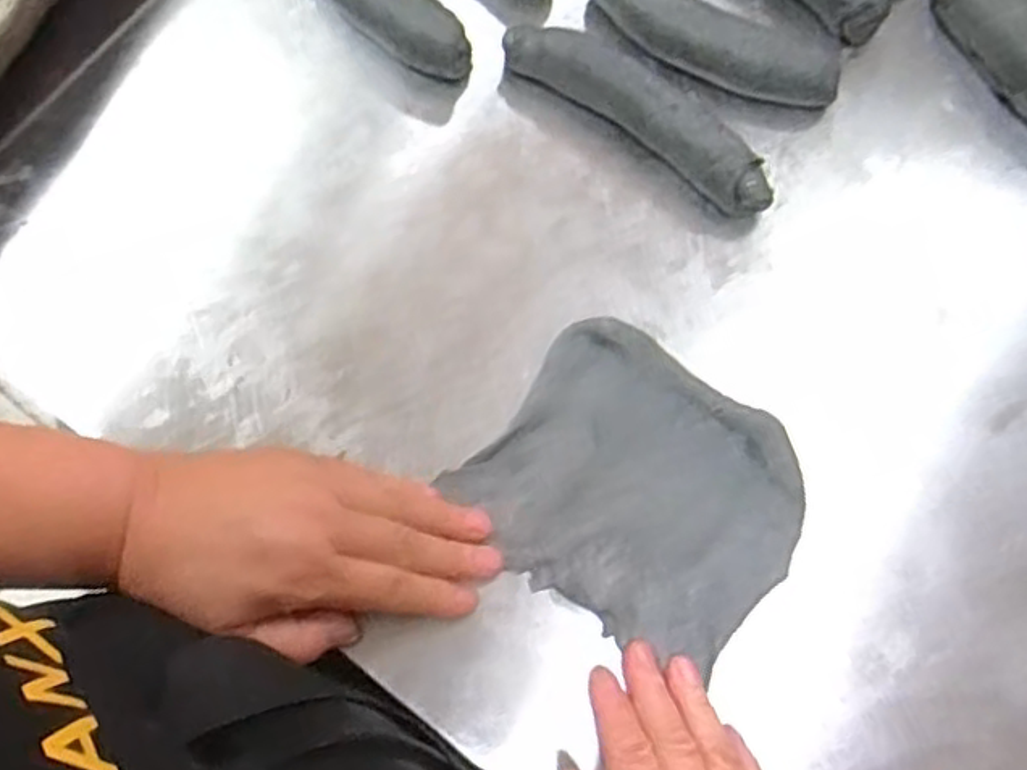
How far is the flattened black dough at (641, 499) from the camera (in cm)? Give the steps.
Edge pixels: (519, 406), (782, 582)
True span ~ 13.7 cm
Span in pixels = sqrt((782 - 519)**2 + (582 - 406)**2) = 316 px
Focal length ~ 920 px
Distance from the camera = focal length * true span / span in pixels = 920 * 13.7 / 316 = 39.9 cm
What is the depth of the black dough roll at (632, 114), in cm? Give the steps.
Edge pixels: (514, 26), (773, 200)
True span ~ 15.0 cm
Span in pixels = sqrt((773 - 514)**2 + (200 - 26)**2) = 312 px
Distance from the camera = focal length * true span / span in pixels = 920 * 15.0 / 312 = 44.2 cm
